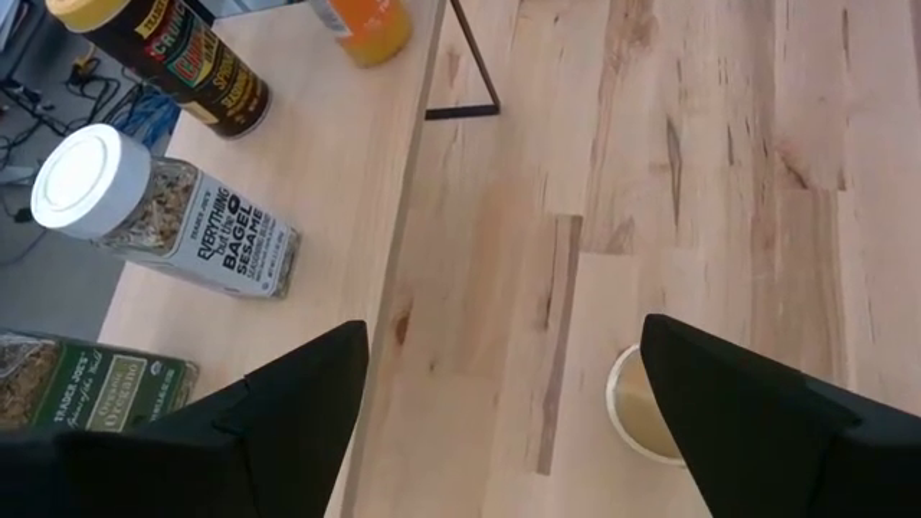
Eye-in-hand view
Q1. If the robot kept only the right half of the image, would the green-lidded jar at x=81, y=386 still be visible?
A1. no

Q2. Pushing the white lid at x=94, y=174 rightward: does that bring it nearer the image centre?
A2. yes

